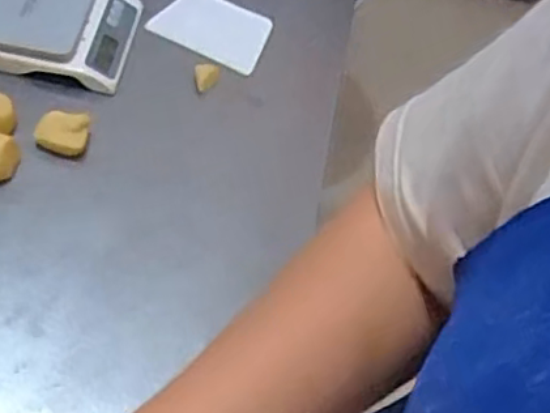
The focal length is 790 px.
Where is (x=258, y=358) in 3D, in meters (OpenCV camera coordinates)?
(-0.009, 0.071, 0.379)

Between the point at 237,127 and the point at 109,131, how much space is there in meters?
0.142

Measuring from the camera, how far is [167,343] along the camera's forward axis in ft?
2.135

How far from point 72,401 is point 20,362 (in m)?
0.053

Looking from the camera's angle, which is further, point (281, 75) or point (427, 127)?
point (281, 75)

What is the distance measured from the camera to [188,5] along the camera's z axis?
893 millimetres

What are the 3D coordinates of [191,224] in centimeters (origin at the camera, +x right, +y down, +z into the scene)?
(-8.0, 1.6, 73.7)

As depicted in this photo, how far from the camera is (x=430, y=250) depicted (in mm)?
385

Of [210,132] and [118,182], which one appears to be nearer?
[118,182]

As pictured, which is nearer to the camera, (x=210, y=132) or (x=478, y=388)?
(x=478, y=388)

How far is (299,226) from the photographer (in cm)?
75.9

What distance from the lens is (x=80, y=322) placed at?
2.122 ft

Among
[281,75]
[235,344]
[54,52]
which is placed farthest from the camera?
[281,75]

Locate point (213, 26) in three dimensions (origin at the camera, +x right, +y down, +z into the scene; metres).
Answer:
(-0.072, -0.206, 0.892)

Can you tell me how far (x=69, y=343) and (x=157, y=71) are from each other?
0.328 metres

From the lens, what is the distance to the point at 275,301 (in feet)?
1.330

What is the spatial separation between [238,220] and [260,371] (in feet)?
1.259

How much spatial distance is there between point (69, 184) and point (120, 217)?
61mm

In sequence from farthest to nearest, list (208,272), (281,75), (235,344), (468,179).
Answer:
(281,75), (208,272), (235,344), (468,179)

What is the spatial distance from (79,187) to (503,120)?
0.490m

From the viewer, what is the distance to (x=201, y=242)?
72.1 cm

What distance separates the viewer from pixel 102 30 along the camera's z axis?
0.828 meters

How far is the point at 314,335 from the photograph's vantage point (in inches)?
15.30
